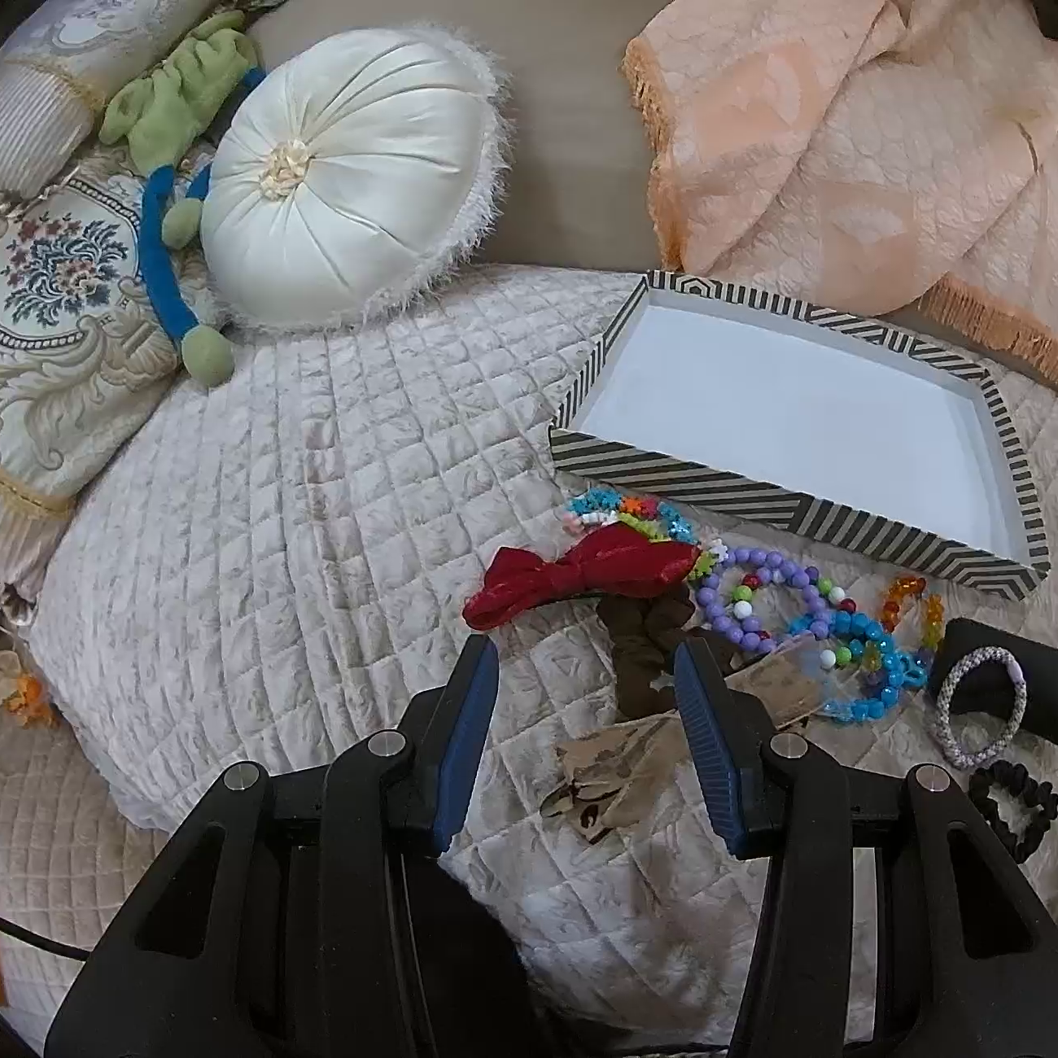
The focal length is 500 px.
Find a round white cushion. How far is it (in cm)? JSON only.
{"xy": [356, 170], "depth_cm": 34.2}
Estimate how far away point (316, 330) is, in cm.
43.8
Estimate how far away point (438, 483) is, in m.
0.311
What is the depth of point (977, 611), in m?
0.236
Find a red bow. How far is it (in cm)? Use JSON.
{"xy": [614, 560], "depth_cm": 22.9}
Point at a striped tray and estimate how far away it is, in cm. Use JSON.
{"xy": [823, 519], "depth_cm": 25.3}
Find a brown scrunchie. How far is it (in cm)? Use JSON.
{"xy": [646, 630], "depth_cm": 22.4}
